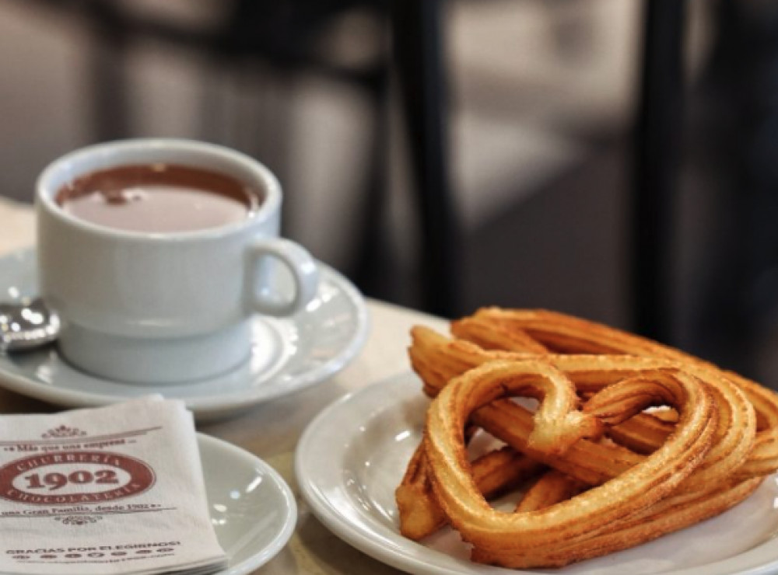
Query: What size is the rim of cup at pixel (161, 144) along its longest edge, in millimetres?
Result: 88 millimeters.
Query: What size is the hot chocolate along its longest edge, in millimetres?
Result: 72 millimeters.
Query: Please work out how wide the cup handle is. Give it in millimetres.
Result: 25 millimeters.
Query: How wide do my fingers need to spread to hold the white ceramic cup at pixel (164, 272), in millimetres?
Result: 83 millimeters.
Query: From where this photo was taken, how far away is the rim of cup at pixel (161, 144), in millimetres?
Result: 707 millimeters.
